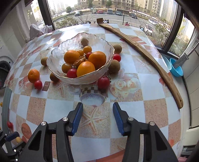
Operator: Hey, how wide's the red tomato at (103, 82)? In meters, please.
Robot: 0.02 meters
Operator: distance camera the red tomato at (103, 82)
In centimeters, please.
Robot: 13 centimeters
